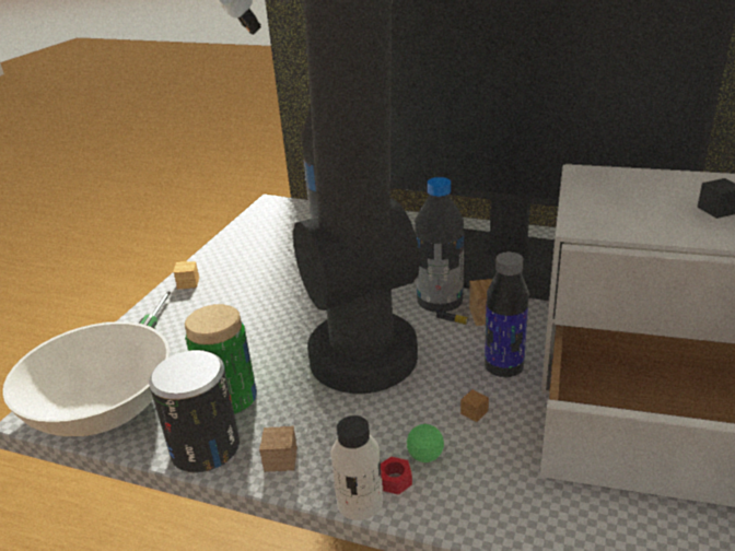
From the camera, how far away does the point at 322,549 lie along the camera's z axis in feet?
4.938

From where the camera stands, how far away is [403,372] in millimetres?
823

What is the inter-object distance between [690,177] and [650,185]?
0.056 metres

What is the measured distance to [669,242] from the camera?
669 mm

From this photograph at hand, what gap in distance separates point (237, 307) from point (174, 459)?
308mm

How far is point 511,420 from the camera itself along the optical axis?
765 millimetres

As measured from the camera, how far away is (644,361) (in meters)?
0.807

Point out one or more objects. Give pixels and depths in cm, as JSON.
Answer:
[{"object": "bottle", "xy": [506, 317], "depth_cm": 78.3}, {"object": "jar", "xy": [228, 346], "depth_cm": 75.2}, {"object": "cube", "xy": [474, 406], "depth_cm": 75.6}]

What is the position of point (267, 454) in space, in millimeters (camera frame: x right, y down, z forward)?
(-102, 184, 712)

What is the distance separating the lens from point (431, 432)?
70.5 cm

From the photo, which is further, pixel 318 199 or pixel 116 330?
pixel 116 330

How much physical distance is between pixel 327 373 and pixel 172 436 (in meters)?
0.193

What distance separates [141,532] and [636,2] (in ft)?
4.762

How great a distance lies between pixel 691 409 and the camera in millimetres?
748

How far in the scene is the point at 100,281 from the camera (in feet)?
8.397

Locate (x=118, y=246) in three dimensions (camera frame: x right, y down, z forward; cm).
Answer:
(-98.9, -11.5, 278.8)
